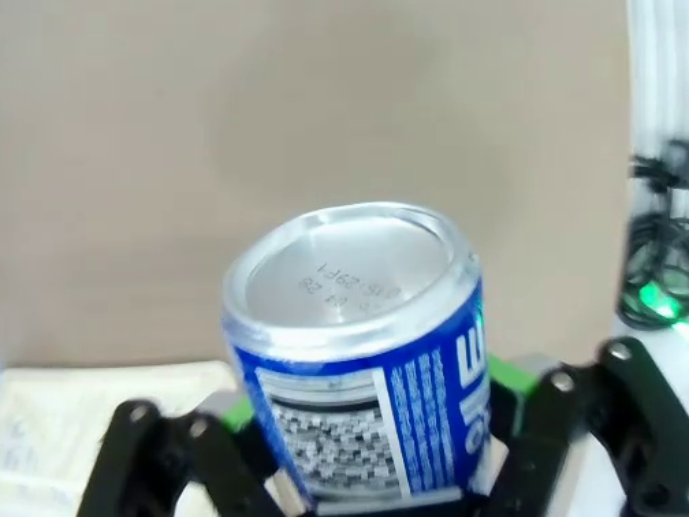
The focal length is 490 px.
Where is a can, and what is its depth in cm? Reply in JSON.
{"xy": [353, 317], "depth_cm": 8.6}
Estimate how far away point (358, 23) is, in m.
0.30
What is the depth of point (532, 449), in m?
0.08
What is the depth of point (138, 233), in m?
0.34
